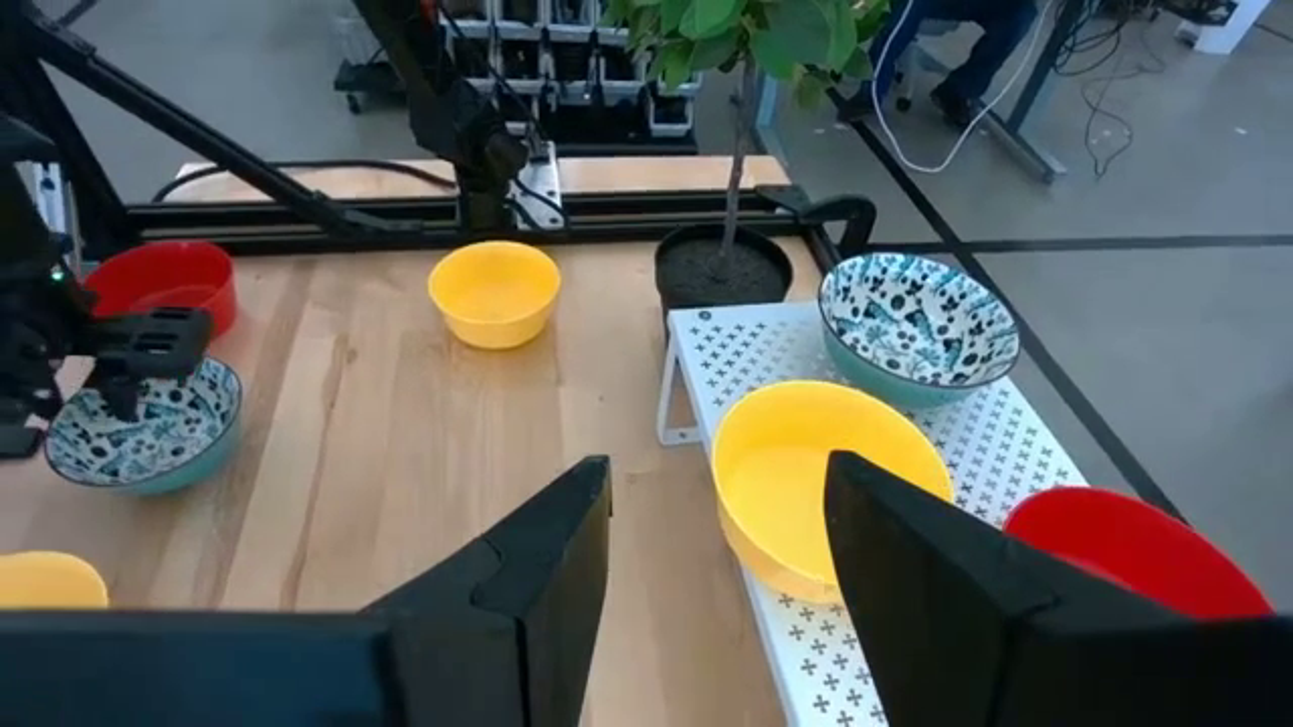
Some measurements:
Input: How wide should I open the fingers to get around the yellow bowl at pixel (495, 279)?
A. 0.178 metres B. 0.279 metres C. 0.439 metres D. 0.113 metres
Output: D
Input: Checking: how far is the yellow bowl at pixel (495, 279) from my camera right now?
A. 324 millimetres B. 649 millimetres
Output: B
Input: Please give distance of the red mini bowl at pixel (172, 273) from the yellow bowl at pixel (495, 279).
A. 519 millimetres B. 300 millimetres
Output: B
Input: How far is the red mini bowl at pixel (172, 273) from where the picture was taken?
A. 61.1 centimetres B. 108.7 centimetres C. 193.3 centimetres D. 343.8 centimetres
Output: A
